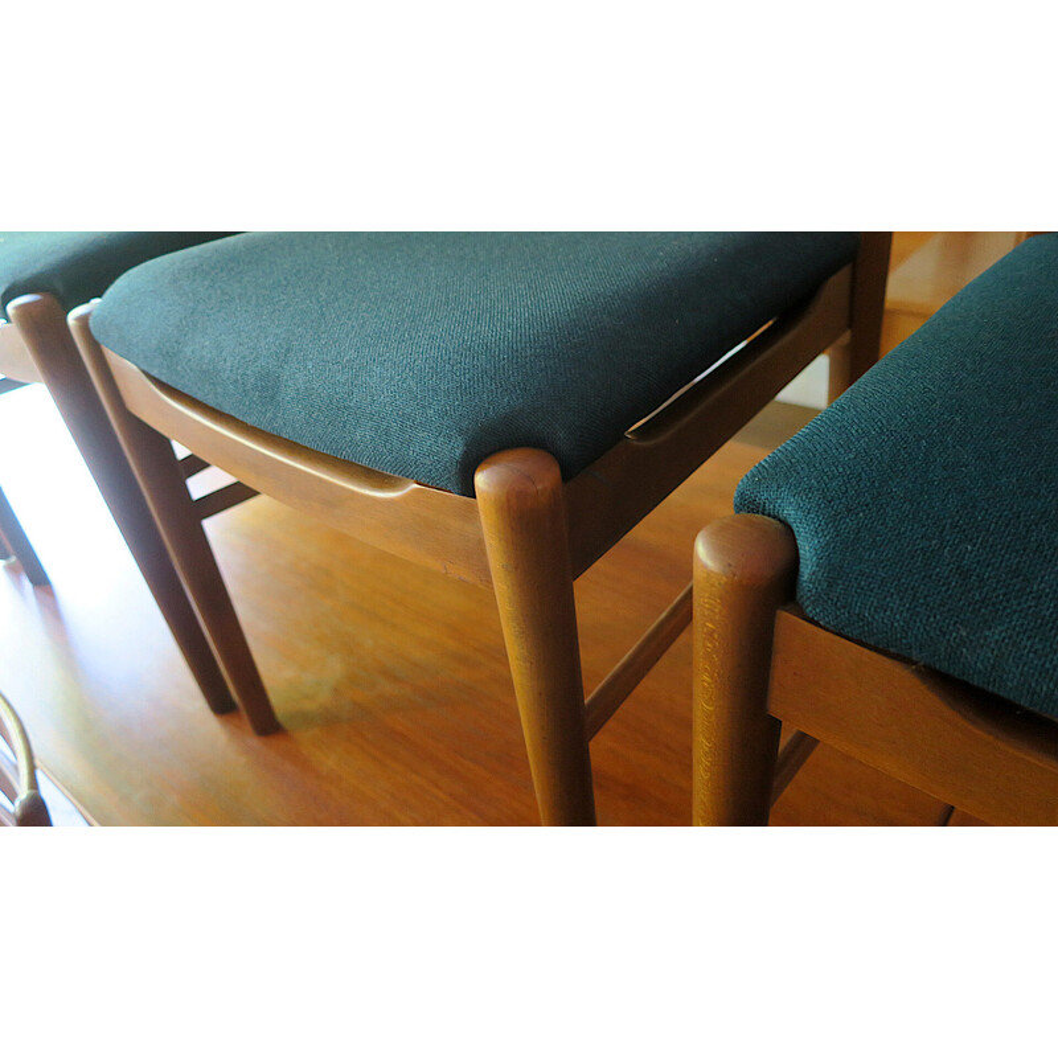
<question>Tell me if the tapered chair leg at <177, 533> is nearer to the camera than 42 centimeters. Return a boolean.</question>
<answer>False</answer>
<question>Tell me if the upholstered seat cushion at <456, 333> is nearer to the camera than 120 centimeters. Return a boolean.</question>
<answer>True</answer>
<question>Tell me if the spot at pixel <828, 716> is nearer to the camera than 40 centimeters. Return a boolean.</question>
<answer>False</answer>
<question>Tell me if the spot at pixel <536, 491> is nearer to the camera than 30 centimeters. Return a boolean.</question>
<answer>False</answer>
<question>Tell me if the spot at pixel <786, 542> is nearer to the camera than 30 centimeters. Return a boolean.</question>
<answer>False</answer>
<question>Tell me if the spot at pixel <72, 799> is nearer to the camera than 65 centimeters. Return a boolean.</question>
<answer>False</answer>
